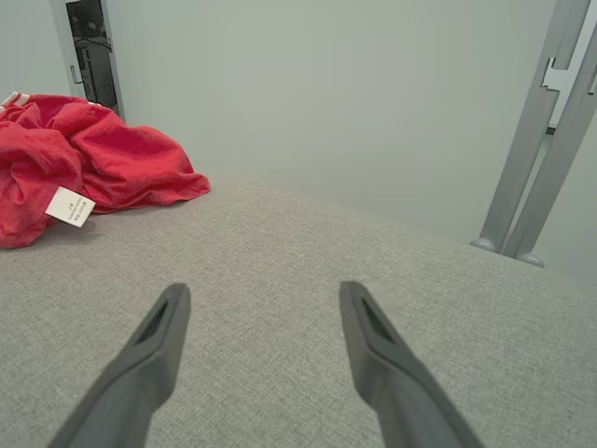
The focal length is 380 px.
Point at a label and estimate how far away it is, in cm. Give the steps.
Position in the image: (71, 206)
Edges: (52, 199), (88, 215)
Apparent size = √((88 - 52)² + (215 - 199)²) = 39 px
Actual size ≈ 3.3 cm
Distance = focal length · actual size / apparent size = 380 · 3.3 / 39 = 32.2 cm
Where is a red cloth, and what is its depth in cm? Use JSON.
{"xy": [57, 143], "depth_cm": 31.6}
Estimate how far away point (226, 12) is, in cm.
75.1
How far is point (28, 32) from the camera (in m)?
0.718
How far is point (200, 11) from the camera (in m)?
0.789
